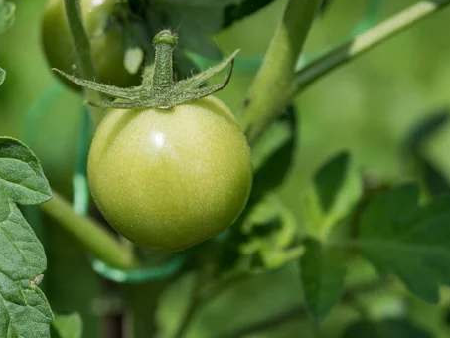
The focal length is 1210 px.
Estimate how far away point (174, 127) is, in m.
0.381
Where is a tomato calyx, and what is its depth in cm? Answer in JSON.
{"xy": [159, 82], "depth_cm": 38.6}
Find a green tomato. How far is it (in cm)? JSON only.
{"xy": [170, 172], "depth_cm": 37.9}
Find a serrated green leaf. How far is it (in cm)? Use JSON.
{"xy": [433, 244], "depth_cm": 47.1}
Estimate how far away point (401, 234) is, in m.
0.474
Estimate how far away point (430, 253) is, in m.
0.470
